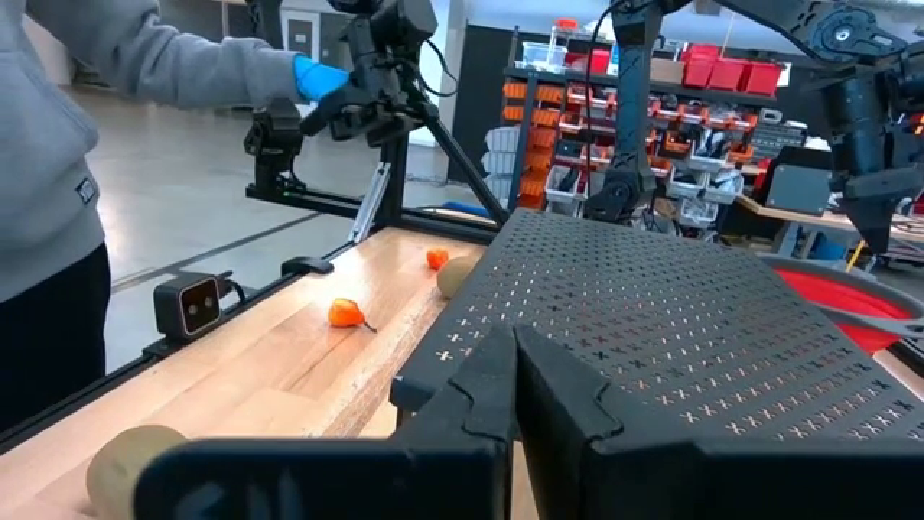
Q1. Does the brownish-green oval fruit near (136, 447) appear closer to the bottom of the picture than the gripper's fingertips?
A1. yep

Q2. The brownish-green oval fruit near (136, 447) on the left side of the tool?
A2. yep

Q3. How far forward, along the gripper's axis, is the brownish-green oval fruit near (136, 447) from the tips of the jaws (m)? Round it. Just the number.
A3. 0.14

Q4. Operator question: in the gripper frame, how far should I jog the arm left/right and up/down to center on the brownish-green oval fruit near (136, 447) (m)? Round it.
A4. left 0.24, down 0.17

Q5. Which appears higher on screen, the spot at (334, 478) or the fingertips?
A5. the fingertips

